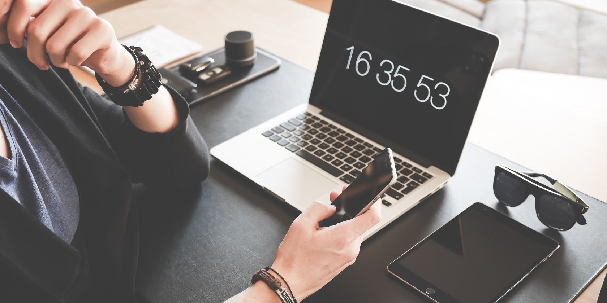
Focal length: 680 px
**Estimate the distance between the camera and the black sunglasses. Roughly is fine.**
91 centimeters

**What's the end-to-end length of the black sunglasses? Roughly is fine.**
13 centimeters

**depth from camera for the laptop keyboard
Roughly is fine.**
103 centimeters

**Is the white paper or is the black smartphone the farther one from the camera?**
the white paper

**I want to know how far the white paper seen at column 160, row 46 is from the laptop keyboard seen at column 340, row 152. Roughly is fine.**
54 centimeters

